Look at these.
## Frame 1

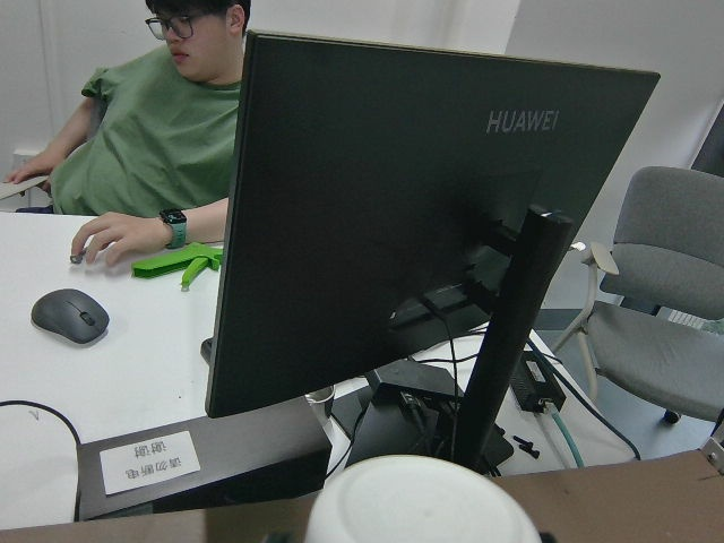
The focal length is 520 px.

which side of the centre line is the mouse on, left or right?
left

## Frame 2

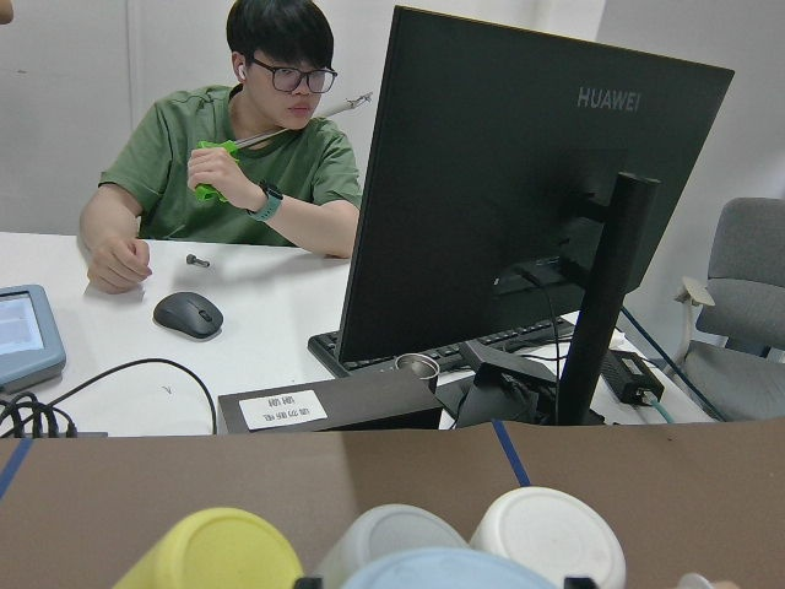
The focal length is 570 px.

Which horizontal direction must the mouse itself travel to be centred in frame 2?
right

